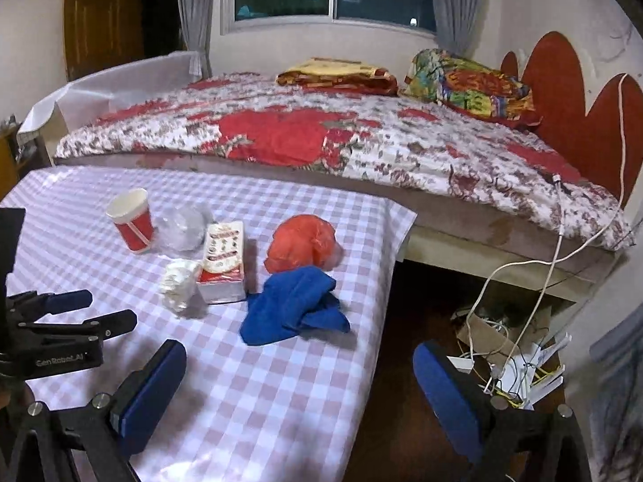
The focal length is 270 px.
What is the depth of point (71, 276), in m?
0.333
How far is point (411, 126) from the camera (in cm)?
57.6
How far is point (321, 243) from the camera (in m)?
0.314
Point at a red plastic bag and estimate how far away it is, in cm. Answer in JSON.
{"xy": [304, 240], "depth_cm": 31.0}
